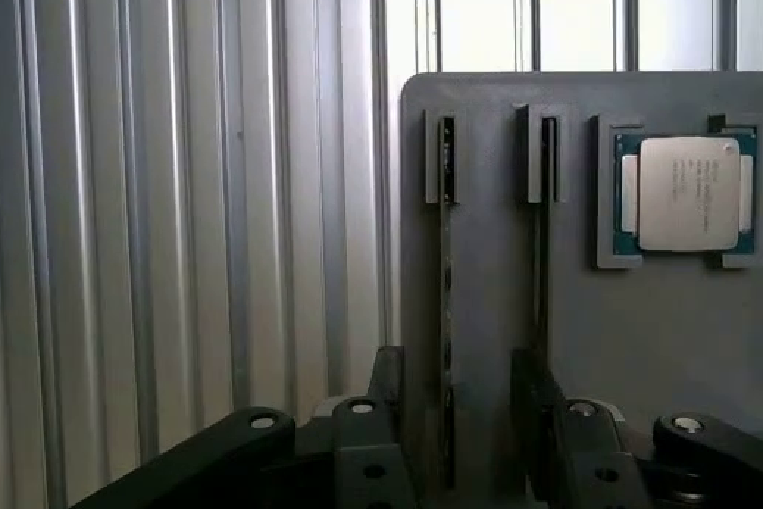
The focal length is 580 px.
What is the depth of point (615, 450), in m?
0.090
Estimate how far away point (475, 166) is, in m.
0.226
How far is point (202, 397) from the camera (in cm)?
23.8
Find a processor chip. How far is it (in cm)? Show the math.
Position in the image: (688, 174)
Opposite edges: (690, 137), (690, 250)
Size in pixels = 250 − 137 = 113 px
Physical size ≈ 4.2 cm
Depth = focal length × physical size / size in pixels = 580 × 4.2 / 113 = 21.6 cm
